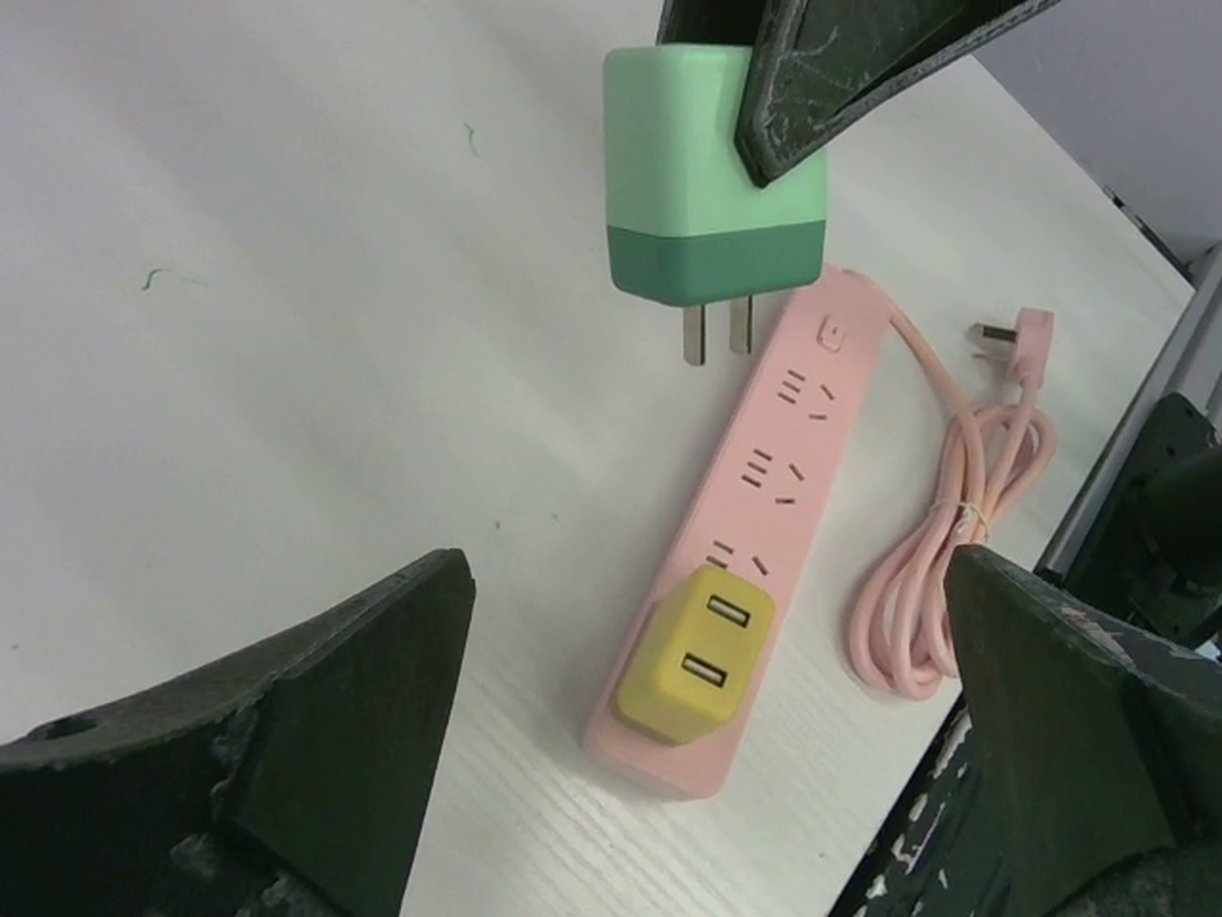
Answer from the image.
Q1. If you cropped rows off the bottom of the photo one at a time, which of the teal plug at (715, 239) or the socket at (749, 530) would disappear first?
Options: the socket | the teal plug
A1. the socket

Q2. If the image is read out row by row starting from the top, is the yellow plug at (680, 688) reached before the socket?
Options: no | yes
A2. no

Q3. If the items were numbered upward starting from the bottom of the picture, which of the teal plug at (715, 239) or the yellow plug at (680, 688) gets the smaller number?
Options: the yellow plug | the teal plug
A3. the yellow plug

